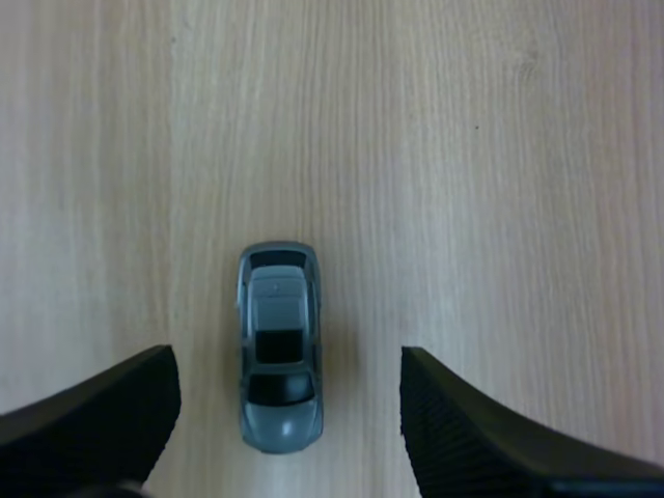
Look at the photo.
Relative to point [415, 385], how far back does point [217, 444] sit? 3.3 cm
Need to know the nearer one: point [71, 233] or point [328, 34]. point [71, 233]
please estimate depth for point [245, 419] 12.5 cm
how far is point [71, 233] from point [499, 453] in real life 13.8 cm
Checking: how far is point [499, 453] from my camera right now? 6.1 cm
